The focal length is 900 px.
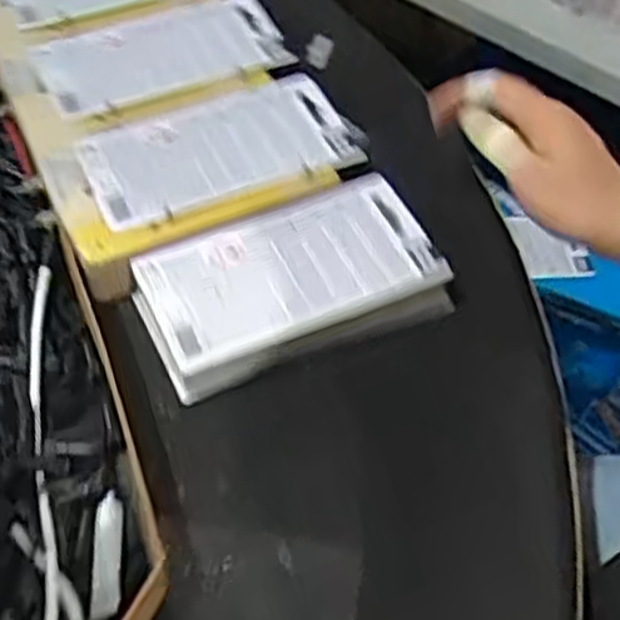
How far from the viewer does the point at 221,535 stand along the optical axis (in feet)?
1.502

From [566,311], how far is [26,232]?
0.495 meters

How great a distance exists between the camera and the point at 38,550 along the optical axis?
44.5 cm

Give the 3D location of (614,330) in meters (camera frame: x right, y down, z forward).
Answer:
(0.265, 0.017, 0.814)

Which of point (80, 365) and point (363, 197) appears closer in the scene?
point (80, 365)

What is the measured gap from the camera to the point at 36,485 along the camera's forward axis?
1.511 feet

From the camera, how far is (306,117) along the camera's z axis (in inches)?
24.02

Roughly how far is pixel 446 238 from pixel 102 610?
30.3 cm

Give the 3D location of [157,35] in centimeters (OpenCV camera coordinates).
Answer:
(-11.5, -20.6, 66.5)

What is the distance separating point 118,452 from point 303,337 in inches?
4.65

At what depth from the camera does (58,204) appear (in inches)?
21.70

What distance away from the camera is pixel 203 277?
1.703 feet

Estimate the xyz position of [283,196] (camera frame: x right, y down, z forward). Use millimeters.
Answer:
(-17, -71, 562)

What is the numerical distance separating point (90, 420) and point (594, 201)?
0.987 feet

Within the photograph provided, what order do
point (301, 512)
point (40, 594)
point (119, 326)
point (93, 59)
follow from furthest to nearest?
point (93, 59)
point (119, 326)
point (301, 512)
point (40, 594)

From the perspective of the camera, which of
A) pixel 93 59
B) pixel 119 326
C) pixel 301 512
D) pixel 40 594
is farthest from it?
pixel 93 59

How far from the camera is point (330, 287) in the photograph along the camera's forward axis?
20.40 inches

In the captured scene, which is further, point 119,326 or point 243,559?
point 119,326

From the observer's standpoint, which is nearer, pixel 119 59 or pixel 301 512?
pixel 301 512

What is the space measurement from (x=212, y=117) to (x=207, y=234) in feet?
0.352

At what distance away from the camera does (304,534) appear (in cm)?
47.2

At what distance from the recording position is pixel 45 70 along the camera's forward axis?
640 mm

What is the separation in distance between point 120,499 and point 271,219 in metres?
0.192
